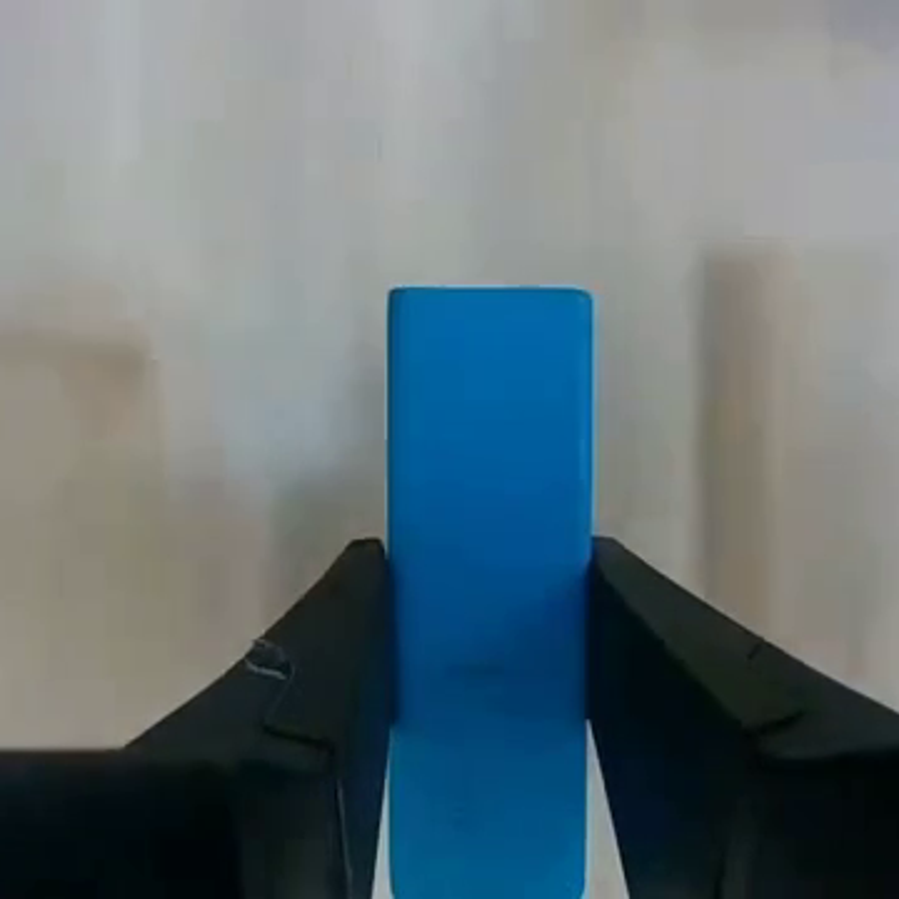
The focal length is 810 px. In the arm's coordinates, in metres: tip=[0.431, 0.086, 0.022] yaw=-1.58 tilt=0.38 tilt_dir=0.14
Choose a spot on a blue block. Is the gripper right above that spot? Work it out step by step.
Blue block: at (485, 475)
Going straight down, the gripper lands at: (498, 580)
Error right in the image ≈ -0.002 m
Error up in the image ≈ 0.014 m
Image right, in the arm's axes = (cos(yaw), sin(yaw)) = (cos(-1.58), sin(-1.58)) = (-0.009, -1.000)
Image up, in the arm's axes = (-sin(yaw), cos(yaw)) = (1.000, -0.009)
Move = error right · image right + error up · image up = -0.002 · (-0.009, -1.000) + 0.014 · (1.000, -0.009) = (0.014, 0.002) m
Goal = tip + move = (0.431, 0.086) + (0.014, 0.002) = (0.445, 0.088) m
Length of the move = √(0.014² + 0.002²) = 0.014 m
Lined up (within 0.02 m)? 0.014 < 0.02, so yes
